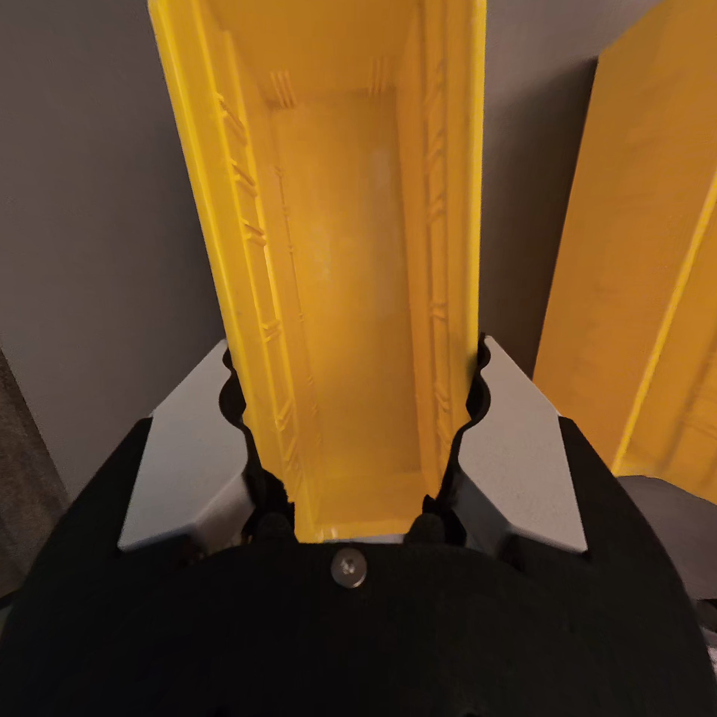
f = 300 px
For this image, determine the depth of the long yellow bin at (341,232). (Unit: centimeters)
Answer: 19.1 cm.
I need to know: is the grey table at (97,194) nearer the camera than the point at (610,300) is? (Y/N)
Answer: N.
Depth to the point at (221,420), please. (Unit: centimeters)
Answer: 8.4 cm.
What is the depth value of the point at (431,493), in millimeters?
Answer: 209 mm.
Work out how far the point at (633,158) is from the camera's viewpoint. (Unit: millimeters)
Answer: 155 mm.
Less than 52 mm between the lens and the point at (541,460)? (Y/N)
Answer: N.
